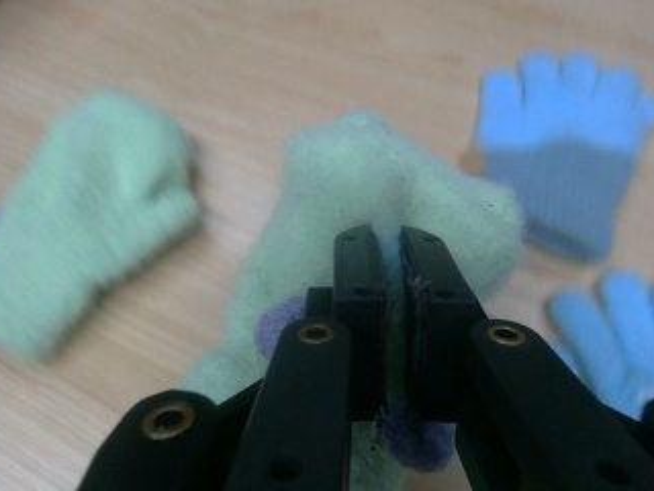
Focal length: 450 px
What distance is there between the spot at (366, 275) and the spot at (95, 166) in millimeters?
~155 millimeters
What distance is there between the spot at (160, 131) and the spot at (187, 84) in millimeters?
~62 millimeters
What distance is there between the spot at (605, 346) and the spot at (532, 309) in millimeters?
~28 millimeters
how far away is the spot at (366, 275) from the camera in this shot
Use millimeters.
~81 millimeters
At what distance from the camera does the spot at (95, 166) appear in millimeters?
~189 millimeters
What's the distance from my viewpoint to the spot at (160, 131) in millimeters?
~194 millimeters
